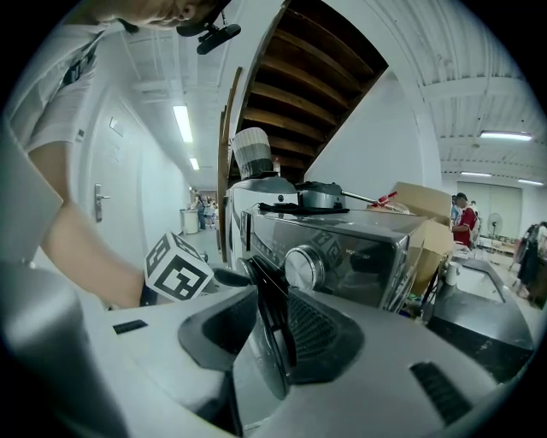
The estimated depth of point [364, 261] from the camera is 0.4 ft.
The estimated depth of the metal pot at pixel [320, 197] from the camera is 4.2 ft.
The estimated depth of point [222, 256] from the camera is 6.3 ft.
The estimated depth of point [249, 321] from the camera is 0.3 ft.
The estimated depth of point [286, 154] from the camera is 5.8 ft.
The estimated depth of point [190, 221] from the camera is 11.8 ft.
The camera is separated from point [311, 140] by 5.2 ft.
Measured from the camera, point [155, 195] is 6.0 ft away.
